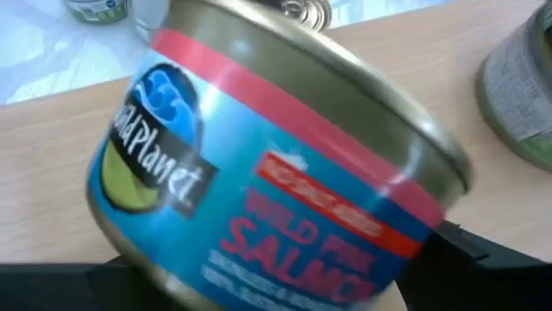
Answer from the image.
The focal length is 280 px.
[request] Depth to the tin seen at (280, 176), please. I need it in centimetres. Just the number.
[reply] 5.2
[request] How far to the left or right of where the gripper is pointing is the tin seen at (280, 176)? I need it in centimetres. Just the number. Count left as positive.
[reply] +1.0
